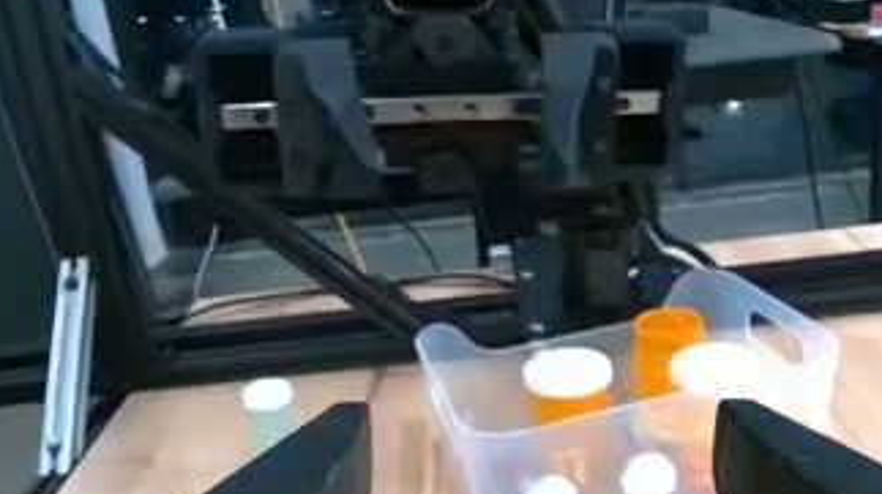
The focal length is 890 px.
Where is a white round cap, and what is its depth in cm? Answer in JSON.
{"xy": [566, 375], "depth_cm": 45.5}
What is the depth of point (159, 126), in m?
0.589
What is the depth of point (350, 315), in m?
0.696
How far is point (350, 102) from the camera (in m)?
0.320
